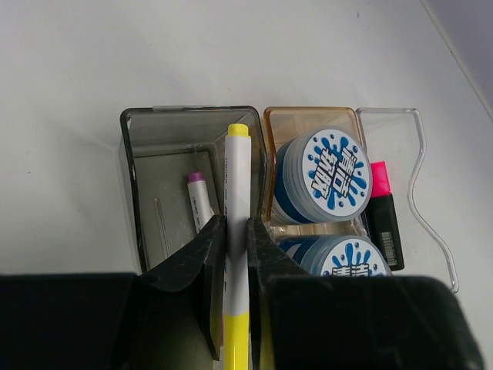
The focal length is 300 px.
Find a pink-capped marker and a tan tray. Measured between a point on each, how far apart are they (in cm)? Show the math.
Pink-capped marker: at (383, 212), depth: about 28.6 cm
Tan tray: at (308, 117), depth: about 20.5 cm
Offset in the image plane: about 11.2 cm
Depth offset = 28.6 - 20.5 = 8.1 cm
Distance = sqrt(offset in the image plane^2 + depth offset^2) = sqrt(11.2^2 + 8.1^2) = 13.8 cm
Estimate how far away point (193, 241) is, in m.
0.107
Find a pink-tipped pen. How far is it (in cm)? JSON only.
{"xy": [200, 199], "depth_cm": 21.6}
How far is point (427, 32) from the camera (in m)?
0.410
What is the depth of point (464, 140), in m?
0.412
